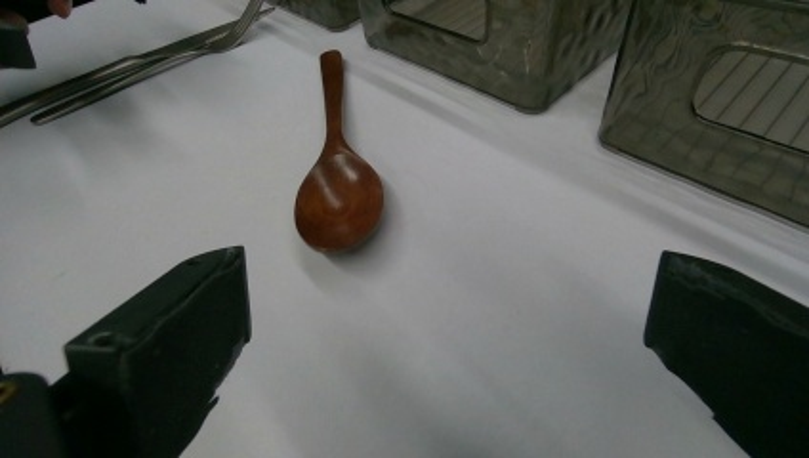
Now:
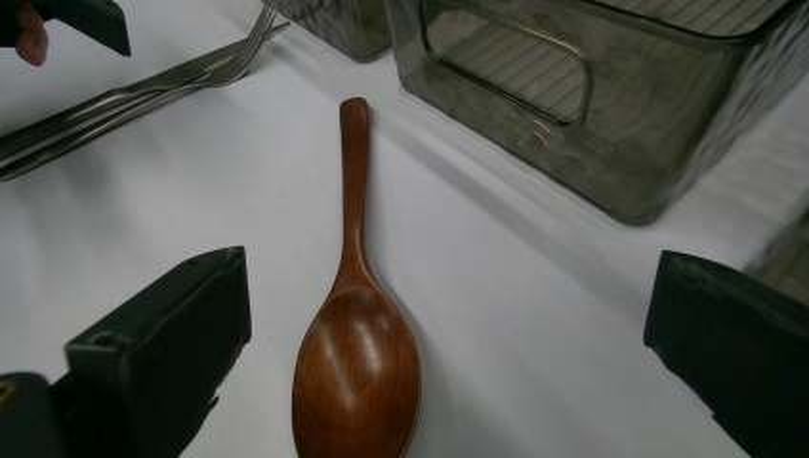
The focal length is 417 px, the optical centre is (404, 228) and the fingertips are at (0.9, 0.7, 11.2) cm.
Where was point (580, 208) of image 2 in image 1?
[497, 108]
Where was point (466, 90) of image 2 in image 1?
[414, 36]
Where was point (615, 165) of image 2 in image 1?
[513, 66]
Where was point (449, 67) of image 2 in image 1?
[400, 16]
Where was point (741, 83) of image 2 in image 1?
out of view
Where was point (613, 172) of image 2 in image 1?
[513, 73]
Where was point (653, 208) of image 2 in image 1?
[543, 98]
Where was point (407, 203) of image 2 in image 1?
[373, 113]
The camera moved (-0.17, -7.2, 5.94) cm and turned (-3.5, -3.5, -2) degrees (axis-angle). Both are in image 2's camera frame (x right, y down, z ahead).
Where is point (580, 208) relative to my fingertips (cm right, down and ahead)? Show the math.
In image 1: (497, 108)
Lens distortion: small
Corrected for the turn = (497, 108) rotated by (3.5, 3.5, 2) degrees = (531, 82)
Shift in y = 82 − 208 = -126 px
Pixels from centre = 82 − 228 = -146 px
Depth = (focal length × move down − pixels from centre × move ahead) ÷ shift = (417 × (-7.2) − (-146) × 5.94) ÷ (-126) = (-3002.4 − (-867.24)) ÷ (-126) = -2135.16 ÷ (-126) = 16.9 cm
Right of the camera = (x − centre x) × depth ÷ focal length = (580 − 404) × 16.9 ÷ 417 = 7.1 cm
Down from the camera = (y − centre y) × depth ÷ focal length = (208 − 228) × 16.9 ÷ 417 = -0.8 cm
From the fingertips = (right, down, depth) − fingertips = (7.1, -0.8, 16.9) − (0.9, 0.7, 11.2) = (6.2, -1.5, 5.7) cm
Is that point where the fingertips would close? no
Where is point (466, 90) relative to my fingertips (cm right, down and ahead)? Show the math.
In image 1: (414, 36)
Lens distortion: small
Corrected for the turn = (414, 36) rotated by (3.5, 3.5, 2) degrees = (448, 4)
Shift in y = 4 − 90 = -86 px
Pixels from centre = 4 − 228 = -224 px
Depth = (focal length × move down − pixels from centre × move ahead) ÷ shift = (417 × (-7.2) − (-224) × 5.94) ÷ (-86) = (-3002.4 − (-1330.56)) ÷ (-86) = -1671.84 ÷ (-86) = 19.4 cm
Right of the camera = (x − centre x) × depth ÷ focal length = (466 − 404) × 19.4 ÷ 417 = 2.9 cm
Down from the camera = (y − centre y) × depth ÷ focal length = (90 − 228) × 19.4 ÷ 417 = -6.4 cm
From the fingertips = (right, down, depth) − fingertips = (2.9, -6.4, 19.4) − (0.9, 0.7, 11.2) = (2.0, -7.1, 8.2) cm
Is that point where the fingertips would close? no
